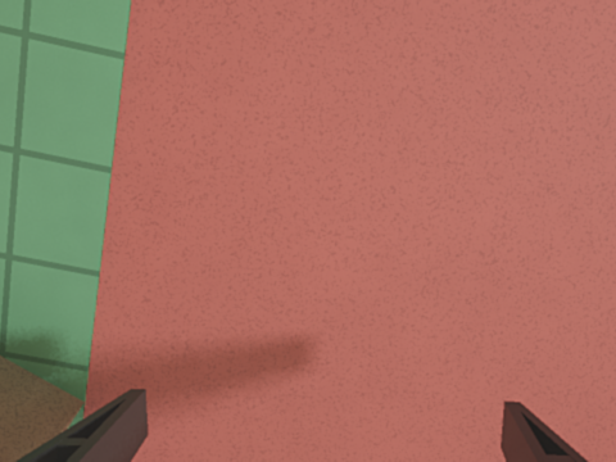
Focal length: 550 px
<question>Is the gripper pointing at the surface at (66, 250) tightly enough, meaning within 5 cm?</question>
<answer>No</answer>
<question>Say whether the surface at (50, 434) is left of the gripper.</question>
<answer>Yes</answer>
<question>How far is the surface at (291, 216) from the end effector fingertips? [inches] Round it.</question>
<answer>Right now, the surface at (291, 216) is 3 in from the gripper tips.</answer>
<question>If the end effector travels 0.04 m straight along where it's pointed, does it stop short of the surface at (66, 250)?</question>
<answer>Yes</answer>
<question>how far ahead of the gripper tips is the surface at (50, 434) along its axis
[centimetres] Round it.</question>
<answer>To be level with the surface at (50, 434), the gripper must still advance 4 cm.</answer>
